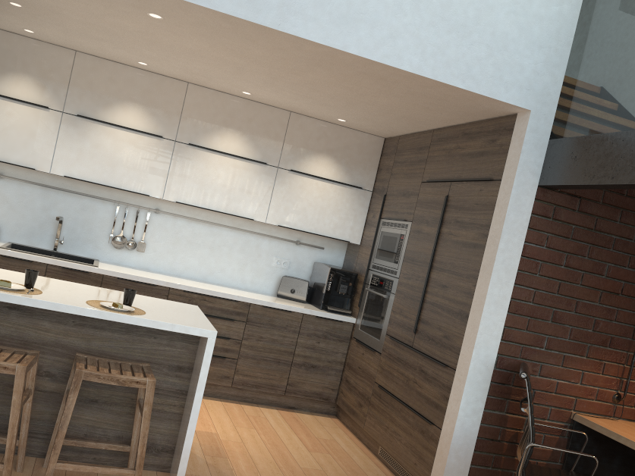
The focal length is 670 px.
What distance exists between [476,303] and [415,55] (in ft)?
4.74

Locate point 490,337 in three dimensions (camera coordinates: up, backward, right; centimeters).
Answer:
(-57, -388, 99)

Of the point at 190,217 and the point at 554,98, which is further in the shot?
the point at 190,217

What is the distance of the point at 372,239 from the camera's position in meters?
5.63

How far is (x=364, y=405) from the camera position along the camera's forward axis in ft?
16.6

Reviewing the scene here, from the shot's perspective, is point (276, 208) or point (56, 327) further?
point (276, 208)

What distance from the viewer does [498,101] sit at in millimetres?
3830

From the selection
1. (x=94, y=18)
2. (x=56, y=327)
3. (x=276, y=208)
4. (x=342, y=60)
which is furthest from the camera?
(x=276, y=208)

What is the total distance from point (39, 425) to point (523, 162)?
2984mm

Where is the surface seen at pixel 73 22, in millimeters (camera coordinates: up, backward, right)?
(1345, -4189, -1523)

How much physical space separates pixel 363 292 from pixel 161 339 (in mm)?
2344

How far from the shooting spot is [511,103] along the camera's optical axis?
381cm

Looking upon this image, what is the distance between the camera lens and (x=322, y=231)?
5.73 meters

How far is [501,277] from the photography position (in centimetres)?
387

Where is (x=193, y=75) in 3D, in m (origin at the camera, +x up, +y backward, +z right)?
(1.21, -5.00, -0.92)

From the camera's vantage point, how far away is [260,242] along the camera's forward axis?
232 inches

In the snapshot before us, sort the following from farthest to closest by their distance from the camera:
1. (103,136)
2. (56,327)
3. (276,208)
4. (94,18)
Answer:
(276,208) → (103,136) → (94,18) → (56,327)

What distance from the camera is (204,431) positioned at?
443cm

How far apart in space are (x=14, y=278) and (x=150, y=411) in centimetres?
112

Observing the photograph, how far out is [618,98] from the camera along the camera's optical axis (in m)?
3.50

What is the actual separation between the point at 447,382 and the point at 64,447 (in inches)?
86.2

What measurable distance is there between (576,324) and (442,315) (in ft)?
2.57

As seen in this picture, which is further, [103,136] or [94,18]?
[103,136]
